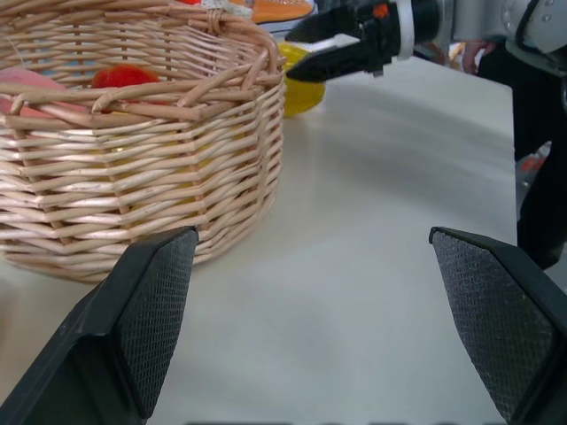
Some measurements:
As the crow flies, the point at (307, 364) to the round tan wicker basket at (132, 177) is 12.3 centimetres.
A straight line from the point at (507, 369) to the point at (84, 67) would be 31.9 centimetres long.
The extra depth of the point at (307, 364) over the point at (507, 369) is 10.5 centimetres.
